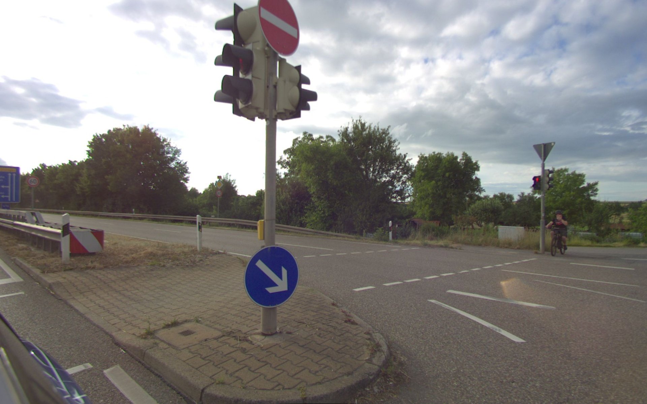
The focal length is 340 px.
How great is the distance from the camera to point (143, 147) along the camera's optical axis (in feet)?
140

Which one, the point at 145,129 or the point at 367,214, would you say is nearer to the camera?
the point at 367,214

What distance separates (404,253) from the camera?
41.8ft

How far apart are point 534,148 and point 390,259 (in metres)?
8.22

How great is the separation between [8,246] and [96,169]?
3995 centimetres

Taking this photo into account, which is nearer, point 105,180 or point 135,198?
point 135,198

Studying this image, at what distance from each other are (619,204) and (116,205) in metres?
74.5

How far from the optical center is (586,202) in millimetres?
50336

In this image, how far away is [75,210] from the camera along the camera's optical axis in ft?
200

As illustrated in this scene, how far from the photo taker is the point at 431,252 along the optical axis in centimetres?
1362

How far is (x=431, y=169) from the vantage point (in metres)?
55.2

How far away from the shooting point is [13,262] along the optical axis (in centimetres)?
821

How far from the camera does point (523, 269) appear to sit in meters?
9.34

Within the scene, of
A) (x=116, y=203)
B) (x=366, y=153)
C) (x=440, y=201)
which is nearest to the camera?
(x=366, y=153)

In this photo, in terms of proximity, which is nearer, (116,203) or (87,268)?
(87,268)

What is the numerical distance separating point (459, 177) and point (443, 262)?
46216mm

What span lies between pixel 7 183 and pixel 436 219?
53646 millimetres

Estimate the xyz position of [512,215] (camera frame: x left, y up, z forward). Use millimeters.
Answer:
(-29730, -2143, 51644)

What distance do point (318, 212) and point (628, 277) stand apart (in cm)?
1715

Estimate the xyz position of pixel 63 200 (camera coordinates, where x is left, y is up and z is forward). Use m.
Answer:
(52.59, 0.12, 69.30)

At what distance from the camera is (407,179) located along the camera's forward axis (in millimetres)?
20755

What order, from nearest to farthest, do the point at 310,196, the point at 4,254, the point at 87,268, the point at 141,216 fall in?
the point at 87,268 < the point at 4,254 < the point at 310,196 < the point at 141,216

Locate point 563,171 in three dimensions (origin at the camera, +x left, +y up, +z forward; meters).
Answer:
(-39.77, 4.55, 54.50)
